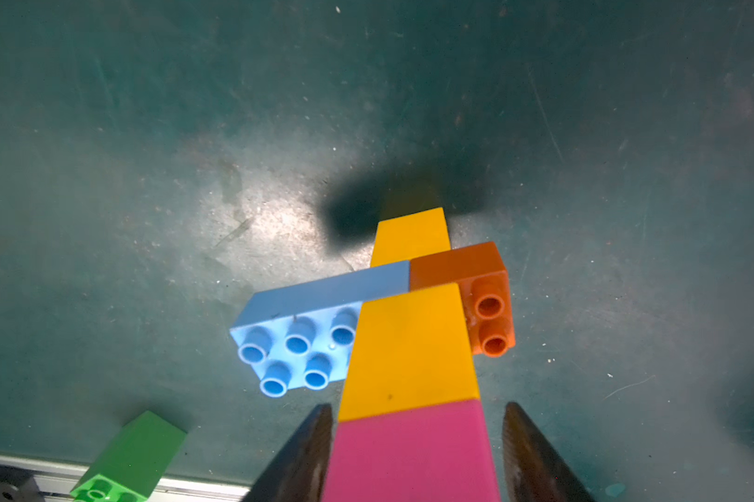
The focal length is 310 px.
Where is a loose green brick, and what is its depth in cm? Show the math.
Location: (128, 459)
Opposite edges: (104, 449), (155, 488)
Size in pixels = √((155 - 104)² + (488 - 449)²) = 64 px
Physical size ≈ 4.0 cm
Depth = focal length · physical size / size in pixels = 310 · 4.0 / 64 = 19.4 cm
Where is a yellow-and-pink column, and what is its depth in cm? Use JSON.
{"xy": [409, 344], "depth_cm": 8.3}
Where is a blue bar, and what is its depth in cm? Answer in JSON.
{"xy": [302, 339], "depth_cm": 10.9}
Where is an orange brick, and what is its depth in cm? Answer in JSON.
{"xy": [477, 286], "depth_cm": 9.9}
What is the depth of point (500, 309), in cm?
9.8
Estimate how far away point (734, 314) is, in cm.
18.2
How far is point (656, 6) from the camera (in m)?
0.116
